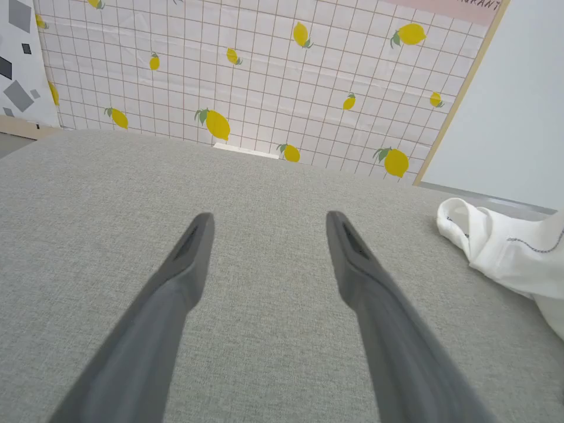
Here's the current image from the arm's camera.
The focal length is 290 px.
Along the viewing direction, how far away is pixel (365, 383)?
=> Pixel (365, 383) sits about 18.5 centimeters away.
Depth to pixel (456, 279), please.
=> The depth is 27.9 centimeters.
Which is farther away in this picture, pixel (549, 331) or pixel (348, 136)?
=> Pixel (348, 136), it's more distant.
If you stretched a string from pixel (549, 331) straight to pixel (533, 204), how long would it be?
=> approx 120.4 centimeters
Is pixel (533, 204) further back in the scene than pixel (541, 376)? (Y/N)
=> Y.
